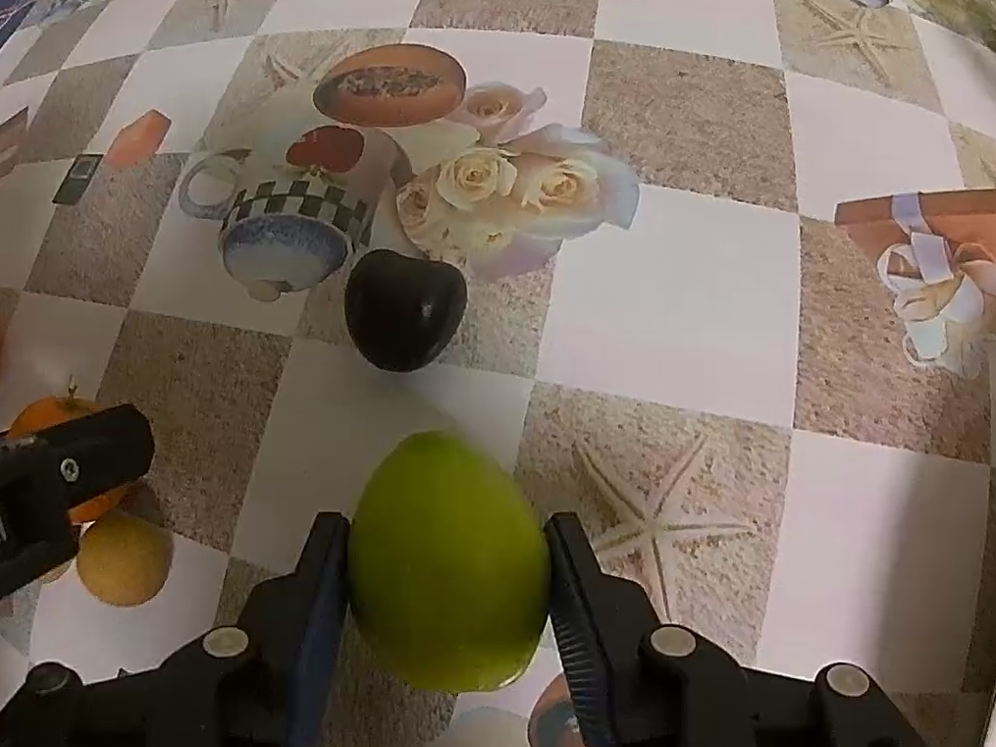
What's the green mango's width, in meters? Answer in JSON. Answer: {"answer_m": 0.037}
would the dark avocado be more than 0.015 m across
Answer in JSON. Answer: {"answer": true}
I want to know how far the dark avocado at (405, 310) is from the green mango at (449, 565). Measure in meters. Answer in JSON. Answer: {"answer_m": 0.059}
